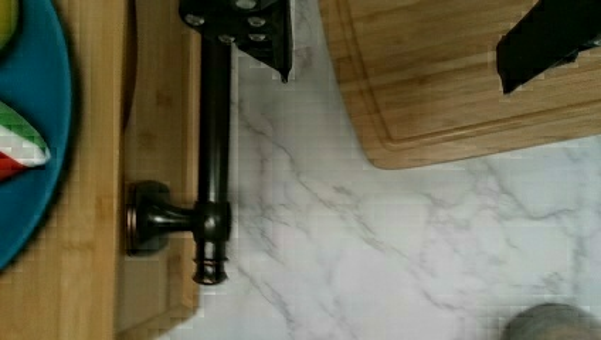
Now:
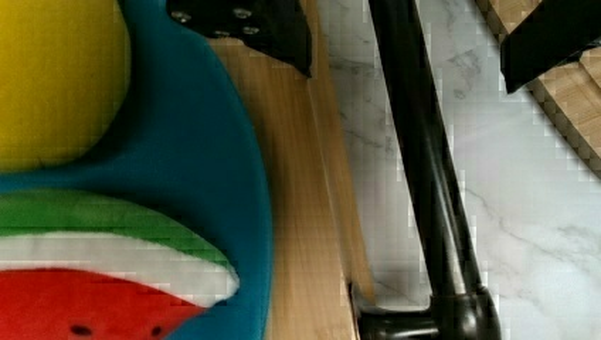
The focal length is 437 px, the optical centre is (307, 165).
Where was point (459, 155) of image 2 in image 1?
[284, 123]
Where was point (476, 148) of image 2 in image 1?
[296, 120]
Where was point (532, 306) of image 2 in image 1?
[303, 234]
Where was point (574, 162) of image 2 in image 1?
[356, 143]
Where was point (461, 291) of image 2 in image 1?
[212, 199]
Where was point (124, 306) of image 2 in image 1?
out of view
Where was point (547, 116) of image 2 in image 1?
[347, 108]
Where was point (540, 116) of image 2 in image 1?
[343, 107]
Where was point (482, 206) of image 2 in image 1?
[289, 161]
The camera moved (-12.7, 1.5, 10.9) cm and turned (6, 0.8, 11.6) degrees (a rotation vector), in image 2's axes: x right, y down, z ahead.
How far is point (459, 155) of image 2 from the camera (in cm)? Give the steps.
In image 1: (284, 123)
Lens distortion: small
Corrected for the turn = (284, 123) rotated by (-6, -0.8, -11.6) degrees = (275, 175)
Parallax in x = 275 - 459 = -184 px
Pixels from centre = 275 - 307 = -32 px
Depth = (focal length * move right - pixels from centre * move ahead) / parallax = (437 * (-12.7) - (-32) * 10.9) / (-184) = (-5549.9 - (-348.8)) / (-184) = -5201.1 / (-184) = 28.3 cm
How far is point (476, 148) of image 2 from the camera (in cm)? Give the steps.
In image 1: (296, 120)
Lens distortion: small
Corrected for the turn = (296, 120) rotated by (-6, -0.8, -11.6) degrees = (286, 169)
Parallax in x = 286 - 476 = -190 px
Pixels from centre = 286 - 307 = -21 px
Depth = (focal length * move right - pixels from centre * move ahead) / parallax = (437 * (-12.7) - (-21) * 10.9) / (-190) = (-5549.9 - (-228.9)) / (-190) = -5321 / (-190) = 28.0 cm
